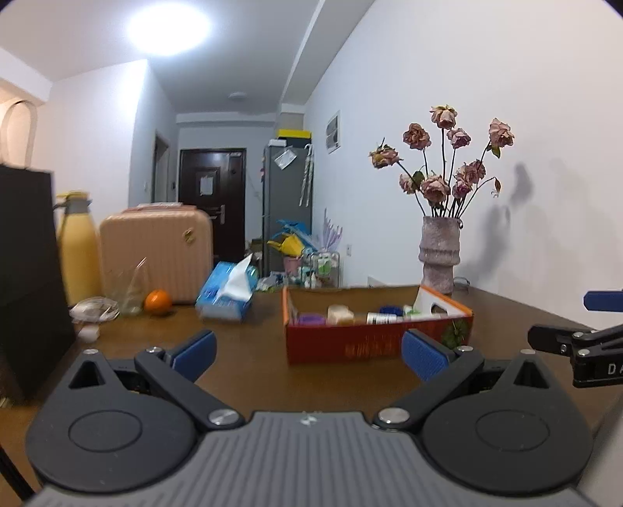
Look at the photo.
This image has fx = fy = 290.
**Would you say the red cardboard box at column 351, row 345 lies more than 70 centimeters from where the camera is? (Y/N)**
N

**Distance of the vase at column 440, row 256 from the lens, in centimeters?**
81.9 centimeters

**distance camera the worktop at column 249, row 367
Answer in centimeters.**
41.7 centimeters

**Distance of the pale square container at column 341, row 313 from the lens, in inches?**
23.8 inches

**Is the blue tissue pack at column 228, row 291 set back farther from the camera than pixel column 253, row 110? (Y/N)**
N

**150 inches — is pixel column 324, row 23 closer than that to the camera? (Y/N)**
Y

